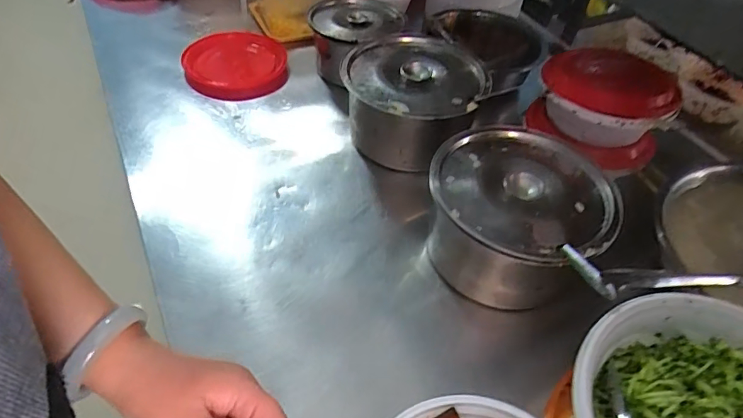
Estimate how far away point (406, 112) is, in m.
0.631
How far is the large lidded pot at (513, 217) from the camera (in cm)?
54.7
